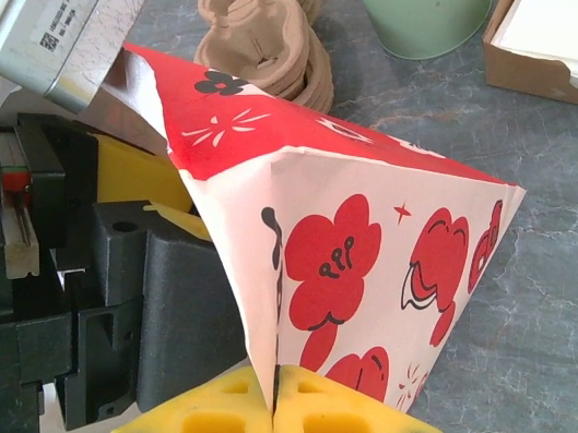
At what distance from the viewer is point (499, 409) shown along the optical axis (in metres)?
0.298

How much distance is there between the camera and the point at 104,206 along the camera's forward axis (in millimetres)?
114

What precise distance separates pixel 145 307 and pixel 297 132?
62 millimetres

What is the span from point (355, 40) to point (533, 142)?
20.2 centimetres

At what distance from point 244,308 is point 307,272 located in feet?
0.113

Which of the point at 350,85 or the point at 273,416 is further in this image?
the point at 350,85

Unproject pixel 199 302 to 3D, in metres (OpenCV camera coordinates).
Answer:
(-0.026, 0.025, 0.120)

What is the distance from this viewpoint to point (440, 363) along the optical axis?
32.2cm

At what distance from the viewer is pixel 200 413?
6.9 centimetres

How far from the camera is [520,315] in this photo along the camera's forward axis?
309mm

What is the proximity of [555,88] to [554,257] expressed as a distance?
125mm

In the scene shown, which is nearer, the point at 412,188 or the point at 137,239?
the point at 137,239

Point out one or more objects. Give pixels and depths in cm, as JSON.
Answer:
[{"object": "counter", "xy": [555, 296], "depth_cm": 30.2}]

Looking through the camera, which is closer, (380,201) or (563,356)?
(380,201)

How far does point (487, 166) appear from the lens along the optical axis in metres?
0.348

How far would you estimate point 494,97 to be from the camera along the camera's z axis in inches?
14.24

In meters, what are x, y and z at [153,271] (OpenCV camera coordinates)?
(-0.036, 0.014, 0.111)

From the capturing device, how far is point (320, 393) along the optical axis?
0.076 metres
